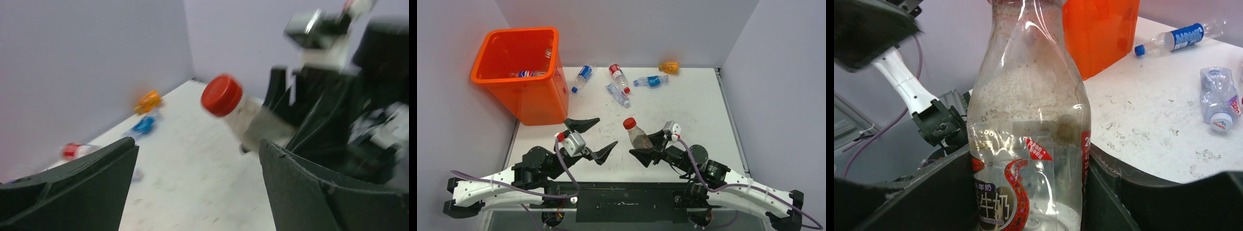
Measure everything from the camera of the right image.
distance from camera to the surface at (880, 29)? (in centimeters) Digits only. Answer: 12.8
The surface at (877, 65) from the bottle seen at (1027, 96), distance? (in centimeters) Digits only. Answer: 50.4
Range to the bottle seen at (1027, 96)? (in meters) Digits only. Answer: 0.090
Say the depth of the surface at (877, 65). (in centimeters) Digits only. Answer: 44.8
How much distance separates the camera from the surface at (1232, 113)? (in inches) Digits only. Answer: 15.4
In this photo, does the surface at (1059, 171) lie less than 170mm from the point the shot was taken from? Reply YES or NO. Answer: YES
